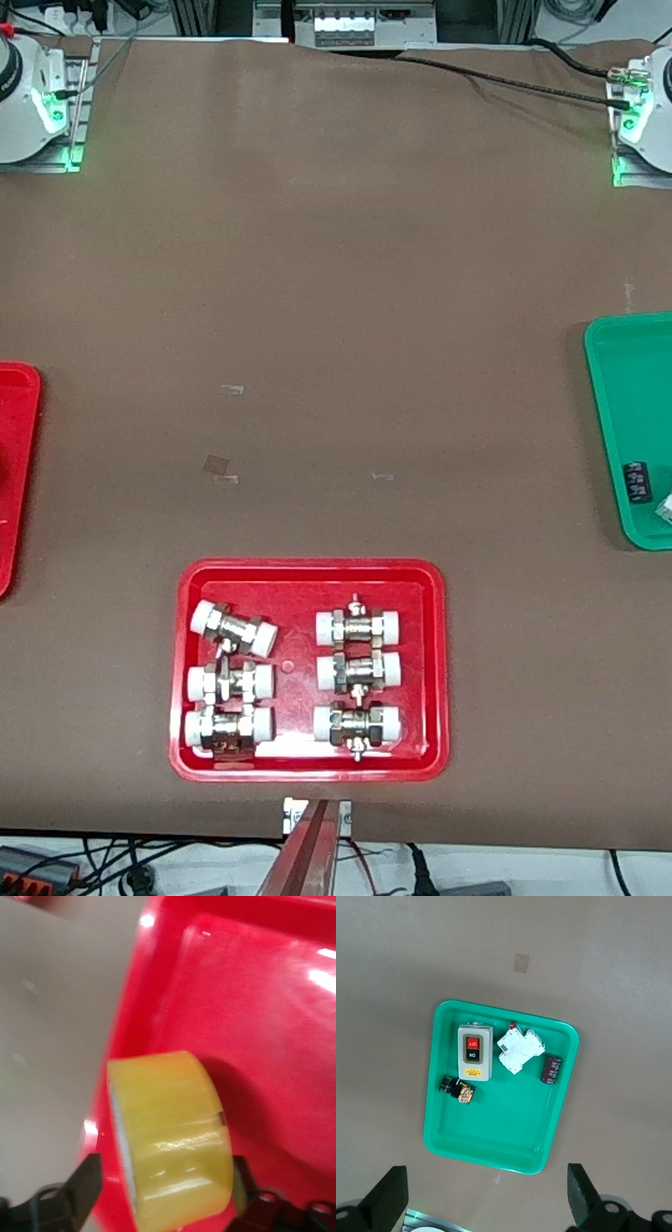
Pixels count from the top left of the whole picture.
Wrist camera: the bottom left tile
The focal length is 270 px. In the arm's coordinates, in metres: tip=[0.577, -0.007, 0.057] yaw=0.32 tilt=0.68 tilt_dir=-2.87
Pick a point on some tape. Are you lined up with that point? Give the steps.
Tape: at (170, 1143)
Spot straight below the gripper: (168, 1166)
Offset right in the picture ~ 0.029 m
Offset up in the picture ~ 0.029 m
Picture right, in the arm's axes = (cos(yaw), sin(yaw)) = (cos(0.32), sin(0.32)) = (0.949, 0.315)
Picture up, in the arm's axes = (-sin(yaw), cos(yaw)) = (-0.315, 0.949)
Move = offset right * picture right + offset up * picture up = 0.029 * (0.949, 0.315) + 0.029 * (-0.315, 0.949) = (0.018, 0.037) m
Target = tip + move = (0.577, -0.007) + (0.018, 0.037) = (0.595, 0.030) m
Distance to move = sqrt(0.018**2 + 0.037**2) = 0.041 m
Lined up (within 0.02 m)? 0.041 >= 0.02, so no
